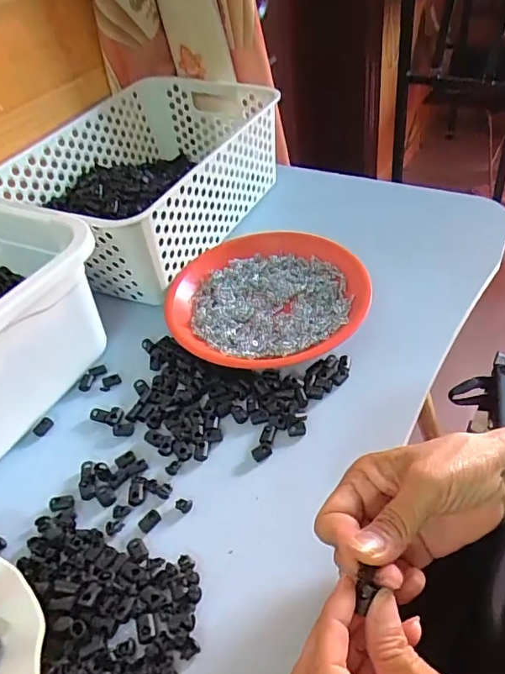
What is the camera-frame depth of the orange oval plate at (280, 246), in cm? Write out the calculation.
Edge pixels: (164, 299), (371, 299)
Physical span across the view: about 20.9 cm
Apparent span = 371 - 164 = 207 px
Focal length: about 510 px
Depth = focal length * physical span / apparent span = 510 * 20.9 / 207 = 51.5 cm
